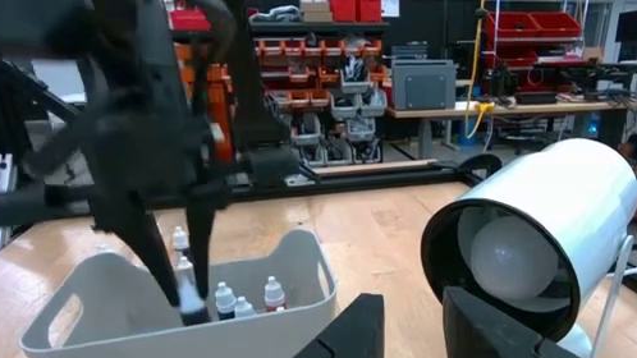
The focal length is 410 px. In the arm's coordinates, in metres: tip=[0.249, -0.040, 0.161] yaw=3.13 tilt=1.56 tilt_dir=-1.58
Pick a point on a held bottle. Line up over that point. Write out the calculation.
Held bottle: at (191, 297)
Going straight down, the gripper lands: below the image
Error right in the image: about -0.143 m
Error up in the image: about 0.159 m
Image right, in the arm's axes = (cos(yaw), sin(yaw)) = (cos(3.13), sin(3.13)) = (-1.000, 0.012)
Image up, in the arm's axes = (-sin(yaw), cos(yaw)) = (-0.012, -1.000)
Move = error right * image right + error up * image up = -0.143 * (-1.000, 0.012) + 0.159 * (-0.012, -1.000) = (0.141, -0.161) m
Goal = tip + move = (0.249, -0.040) + (0.141, -0.161) = (0.390, -0.201) m
Distance to move = sqrt(0.141^2 + (-0.161)^2) = 0.214 m
Lined up to begin with (within 0.02 m)? 0.214 >= 0.02, so no
